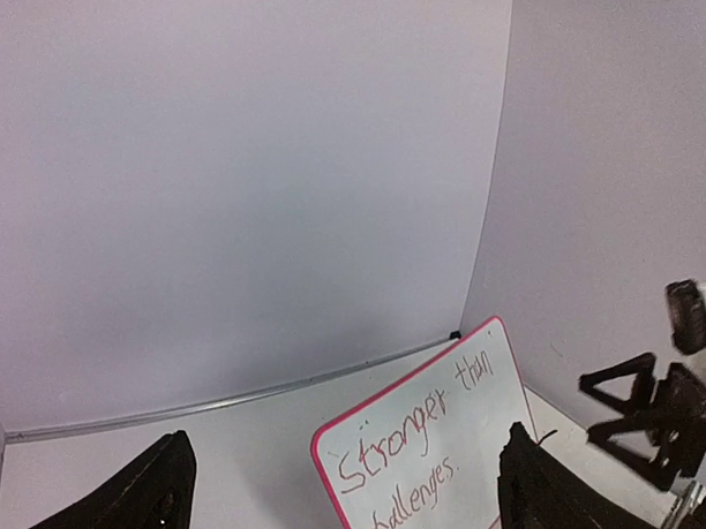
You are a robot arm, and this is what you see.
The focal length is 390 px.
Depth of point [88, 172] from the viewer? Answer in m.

0.483

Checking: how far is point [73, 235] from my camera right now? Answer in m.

0.503

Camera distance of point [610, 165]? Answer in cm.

65.9

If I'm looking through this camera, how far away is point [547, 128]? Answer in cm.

77.7

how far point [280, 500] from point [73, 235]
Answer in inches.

20.8

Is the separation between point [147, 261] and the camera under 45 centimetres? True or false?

false

